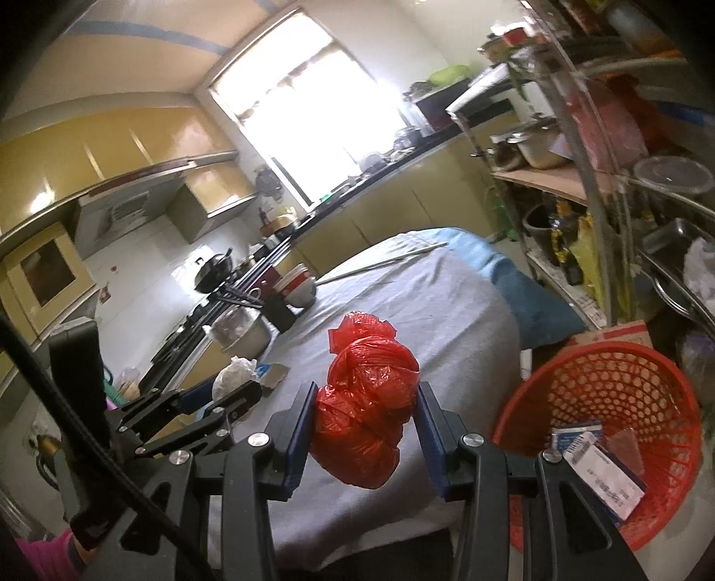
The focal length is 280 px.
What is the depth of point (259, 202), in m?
2.198
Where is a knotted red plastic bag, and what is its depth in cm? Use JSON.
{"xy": [366, 402], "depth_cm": 10.6}
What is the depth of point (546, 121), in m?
0.479
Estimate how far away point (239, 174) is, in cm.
201.3
